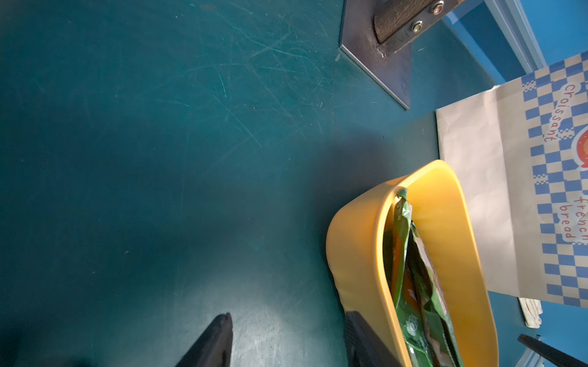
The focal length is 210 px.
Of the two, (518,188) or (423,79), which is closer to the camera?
(518,188)

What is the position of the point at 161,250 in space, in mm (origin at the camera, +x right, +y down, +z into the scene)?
(-75, 31, 121)

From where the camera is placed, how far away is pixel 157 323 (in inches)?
4.61

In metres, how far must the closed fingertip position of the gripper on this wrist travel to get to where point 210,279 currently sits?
0.065

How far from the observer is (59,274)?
3.87 inches

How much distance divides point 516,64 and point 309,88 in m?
0.583

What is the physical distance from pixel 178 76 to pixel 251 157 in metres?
0.067

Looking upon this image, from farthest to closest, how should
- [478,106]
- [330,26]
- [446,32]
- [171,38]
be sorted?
[446,32]
[478,106]
[330,26]
[171,38]

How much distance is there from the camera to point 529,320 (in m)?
0.480

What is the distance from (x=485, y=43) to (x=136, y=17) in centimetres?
59.9

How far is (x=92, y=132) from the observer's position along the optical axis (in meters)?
0.109

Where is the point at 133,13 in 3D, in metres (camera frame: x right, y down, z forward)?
(-0.093, -0.102, 0.123)

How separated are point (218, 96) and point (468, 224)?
0.253 metres

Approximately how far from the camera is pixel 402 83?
27.6cm

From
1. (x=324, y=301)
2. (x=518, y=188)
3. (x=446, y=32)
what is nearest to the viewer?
(x=324, y=301)

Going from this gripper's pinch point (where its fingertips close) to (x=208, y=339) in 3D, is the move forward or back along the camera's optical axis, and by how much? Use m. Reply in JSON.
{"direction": "back", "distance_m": 0.021}

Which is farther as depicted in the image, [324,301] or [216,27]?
[324,301]

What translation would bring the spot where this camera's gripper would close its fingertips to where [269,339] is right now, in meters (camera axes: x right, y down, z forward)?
(-0.015, 0.049, 0.056)

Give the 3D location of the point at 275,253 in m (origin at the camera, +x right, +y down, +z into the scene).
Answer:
(-0.012, 0.043, 0.160)

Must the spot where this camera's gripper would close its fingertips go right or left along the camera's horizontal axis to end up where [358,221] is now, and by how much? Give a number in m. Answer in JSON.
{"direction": "right", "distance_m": 0.048}

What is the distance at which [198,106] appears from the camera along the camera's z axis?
138 millimetres

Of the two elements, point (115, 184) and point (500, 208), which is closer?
point (115, 184)

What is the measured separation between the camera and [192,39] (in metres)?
0.139

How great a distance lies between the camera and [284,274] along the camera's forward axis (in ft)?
0.533

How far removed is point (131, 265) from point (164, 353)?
0.169ft

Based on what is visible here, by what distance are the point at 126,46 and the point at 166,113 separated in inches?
1.54

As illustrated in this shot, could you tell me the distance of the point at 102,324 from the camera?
0.105 m
